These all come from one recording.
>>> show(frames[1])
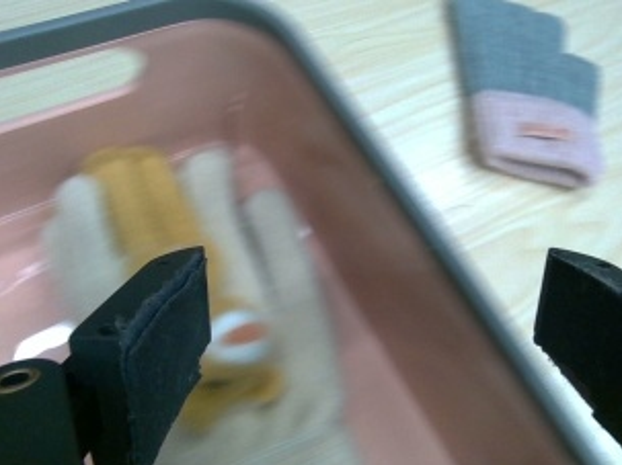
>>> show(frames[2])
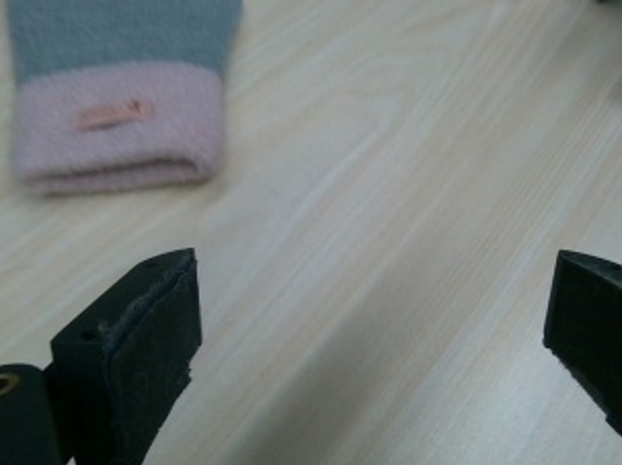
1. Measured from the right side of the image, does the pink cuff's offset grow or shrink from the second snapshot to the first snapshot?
shrink
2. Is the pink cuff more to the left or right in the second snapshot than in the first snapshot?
left
